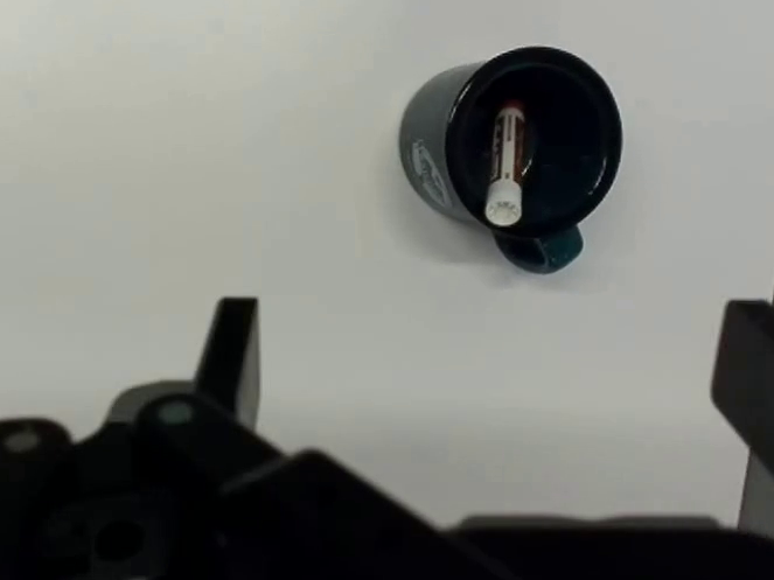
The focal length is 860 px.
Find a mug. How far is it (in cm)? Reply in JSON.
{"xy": [532, 76], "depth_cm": 47.3}
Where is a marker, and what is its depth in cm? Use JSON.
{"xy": [507, 196], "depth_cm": 44.1}
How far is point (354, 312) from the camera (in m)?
0.546
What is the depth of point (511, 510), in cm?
59.0
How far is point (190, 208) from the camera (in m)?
0.514
